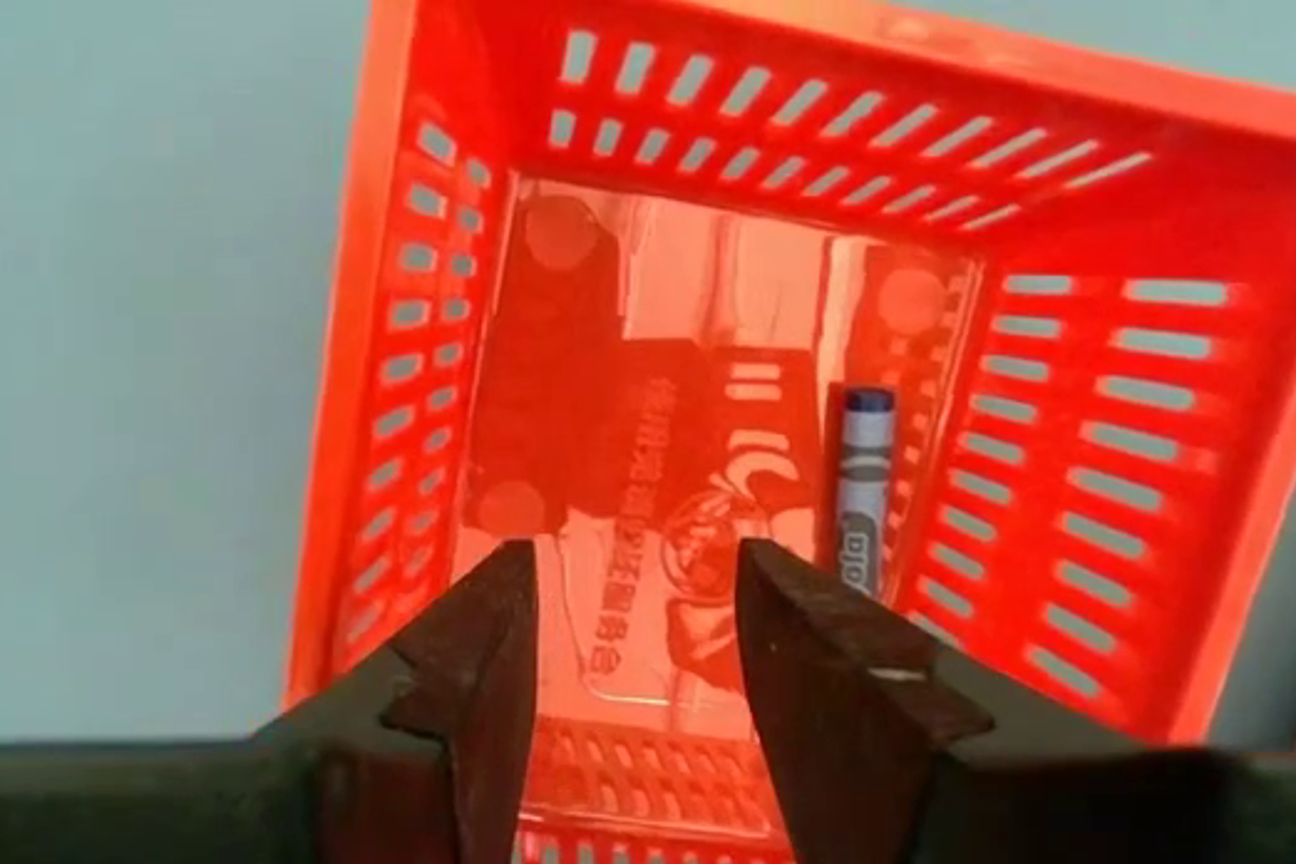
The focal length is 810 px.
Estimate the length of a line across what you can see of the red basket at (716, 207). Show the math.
Physical span ~ 11.4 cm
Edge pixels: (320, 396), (1278, 517)
Span in pixels = sqrt((1278 - 320)**2 + (517 - 396)**2) = 966 px
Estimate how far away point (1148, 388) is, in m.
0.111
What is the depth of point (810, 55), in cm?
8.8
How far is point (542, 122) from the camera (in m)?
0.119
